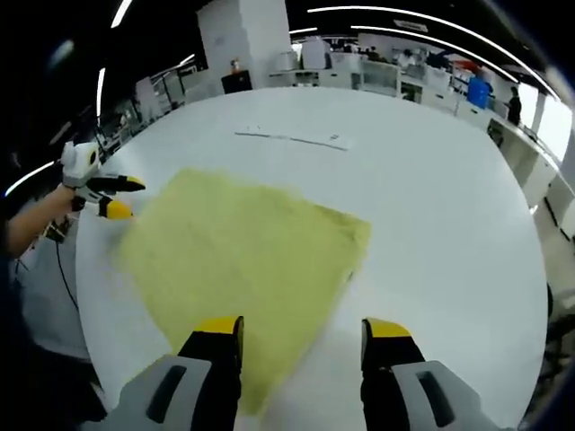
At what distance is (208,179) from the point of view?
0.934 feet

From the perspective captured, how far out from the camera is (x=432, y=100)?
118.1 centimetres

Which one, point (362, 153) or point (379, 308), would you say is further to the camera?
point (362, 153)

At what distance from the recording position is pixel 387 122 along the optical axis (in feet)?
1.27

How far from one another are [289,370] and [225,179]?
10.63 inches

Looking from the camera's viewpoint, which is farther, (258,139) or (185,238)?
(258,139)

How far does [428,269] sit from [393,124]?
1.279 feet

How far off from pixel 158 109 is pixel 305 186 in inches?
224.88

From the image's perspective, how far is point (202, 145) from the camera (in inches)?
15.87

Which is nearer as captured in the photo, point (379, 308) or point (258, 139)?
point (379, 308)

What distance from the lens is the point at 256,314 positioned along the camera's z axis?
0.15 meters

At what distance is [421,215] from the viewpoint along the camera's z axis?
0.649 feet

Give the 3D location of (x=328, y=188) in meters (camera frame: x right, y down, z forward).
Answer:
(0.039, -0.054, 0.241)

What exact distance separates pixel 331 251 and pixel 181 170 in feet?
1.14

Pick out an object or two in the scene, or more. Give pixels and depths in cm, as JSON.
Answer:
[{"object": "white table", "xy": [431, 215], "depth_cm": 19.6}, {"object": "yellow garment", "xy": [243, 260], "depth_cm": 18.2}, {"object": "strip", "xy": [292, 137], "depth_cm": 34.8}]

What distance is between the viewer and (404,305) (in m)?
0.14

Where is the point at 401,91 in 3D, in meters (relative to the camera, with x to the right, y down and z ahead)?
(1.051, -1.418, 1.349)

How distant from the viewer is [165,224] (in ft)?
0.76
